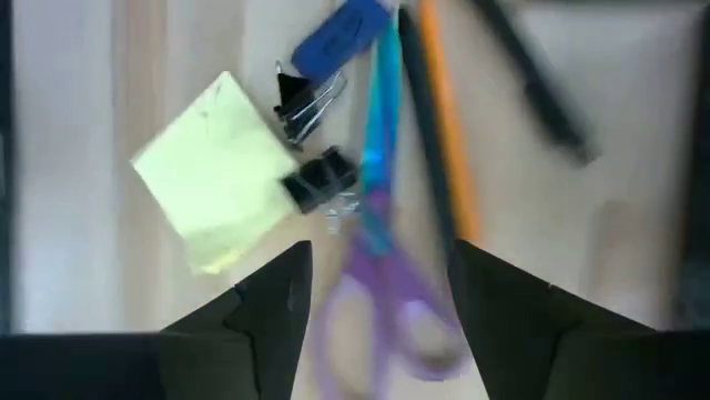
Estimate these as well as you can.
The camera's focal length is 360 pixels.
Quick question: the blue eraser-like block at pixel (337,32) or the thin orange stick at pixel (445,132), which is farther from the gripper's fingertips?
blue eraser-like block
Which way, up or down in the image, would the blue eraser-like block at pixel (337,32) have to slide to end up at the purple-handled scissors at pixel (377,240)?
down
